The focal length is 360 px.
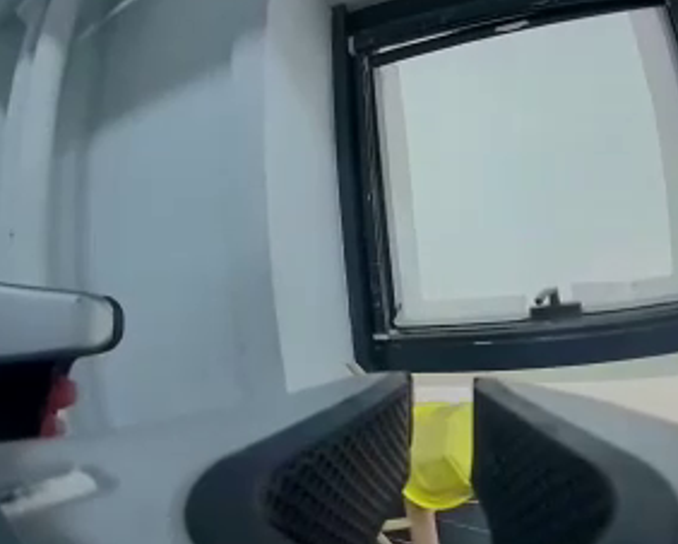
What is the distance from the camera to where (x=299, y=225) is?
730mm

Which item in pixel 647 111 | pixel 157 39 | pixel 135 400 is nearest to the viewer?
pixel 647 111

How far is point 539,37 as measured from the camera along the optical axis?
651mm

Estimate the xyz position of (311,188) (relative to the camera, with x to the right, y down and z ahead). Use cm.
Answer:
(-6.2, -17.1, 76.5)

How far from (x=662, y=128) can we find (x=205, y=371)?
1142 millimetres

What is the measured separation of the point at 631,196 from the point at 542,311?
341 millimetres

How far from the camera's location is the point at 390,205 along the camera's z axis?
907mm

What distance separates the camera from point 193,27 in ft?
2.455

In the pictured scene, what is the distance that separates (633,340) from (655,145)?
45.0 cm

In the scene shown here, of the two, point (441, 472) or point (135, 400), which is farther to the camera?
point (135, 400)

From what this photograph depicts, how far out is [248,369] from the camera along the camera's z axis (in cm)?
71.3

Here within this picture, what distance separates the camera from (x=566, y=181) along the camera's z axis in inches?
27.29

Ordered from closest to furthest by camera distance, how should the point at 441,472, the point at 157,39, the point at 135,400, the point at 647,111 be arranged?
the point at 441,472 → the point at 647,111 → the point at 157,39 → the point at 135,400

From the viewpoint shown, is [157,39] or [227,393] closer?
[227,393]

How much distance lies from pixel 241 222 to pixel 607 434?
674 mm

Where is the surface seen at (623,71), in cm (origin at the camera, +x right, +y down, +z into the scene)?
(64.1, -44.9, 57.3)

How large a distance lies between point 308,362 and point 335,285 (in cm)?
18.6

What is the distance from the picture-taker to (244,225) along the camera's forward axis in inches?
26.75

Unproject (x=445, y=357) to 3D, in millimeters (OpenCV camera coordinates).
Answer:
(239, 204, 825)

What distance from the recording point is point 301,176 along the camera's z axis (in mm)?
736

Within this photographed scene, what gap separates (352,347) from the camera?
0.882 meters

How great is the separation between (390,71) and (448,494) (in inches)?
36.96

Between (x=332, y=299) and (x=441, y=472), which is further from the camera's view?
(x=332, y=299)
